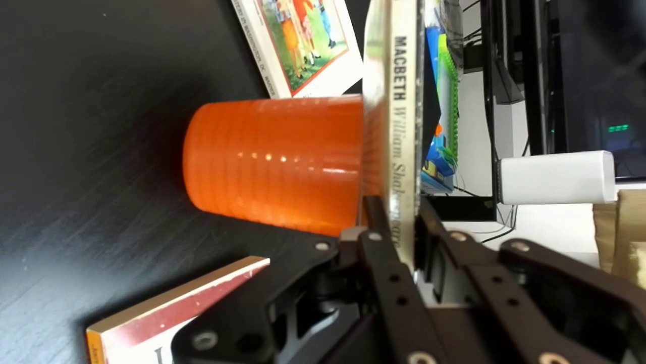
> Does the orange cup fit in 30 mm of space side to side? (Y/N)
N
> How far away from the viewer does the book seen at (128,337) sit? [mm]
approx. 165 mm
